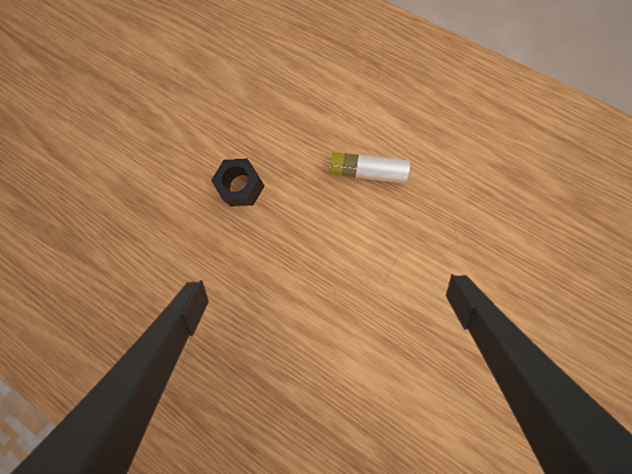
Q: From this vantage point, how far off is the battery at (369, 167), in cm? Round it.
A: approx. 25 cm
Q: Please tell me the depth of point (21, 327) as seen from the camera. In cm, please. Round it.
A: approx. 27 cm
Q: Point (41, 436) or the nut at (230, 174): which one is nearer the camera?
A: the nut at (230, 174)
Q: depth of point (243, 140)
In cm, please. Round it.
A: approx. 29 cm
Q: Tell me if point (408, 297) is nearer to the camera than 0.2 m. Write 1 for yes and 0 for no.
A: 0
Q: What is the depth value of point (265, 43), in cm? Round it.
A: approx. 31 cm
